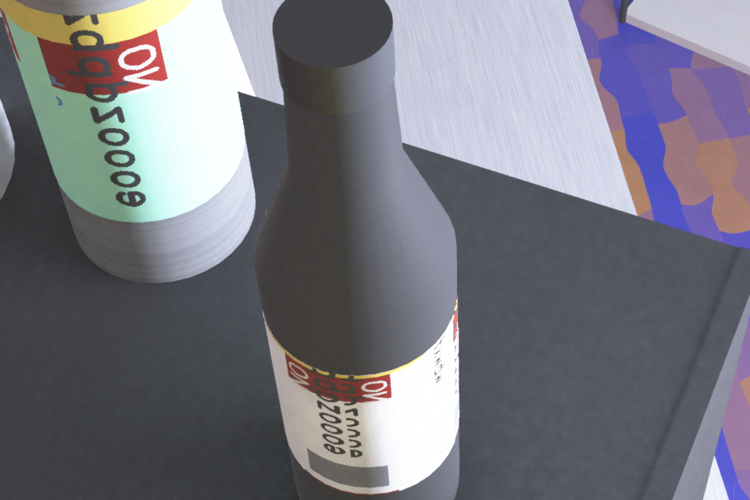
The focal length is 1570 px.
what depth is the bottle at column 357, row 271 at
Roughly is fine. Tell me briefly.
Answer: Depth: 435 mm.
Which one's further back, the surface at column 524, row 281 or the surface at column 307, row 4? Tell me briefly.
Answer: The surface at column 524, row 281 lies farther out.
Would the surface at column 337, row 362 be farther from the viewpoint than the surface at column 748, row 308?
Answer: nope
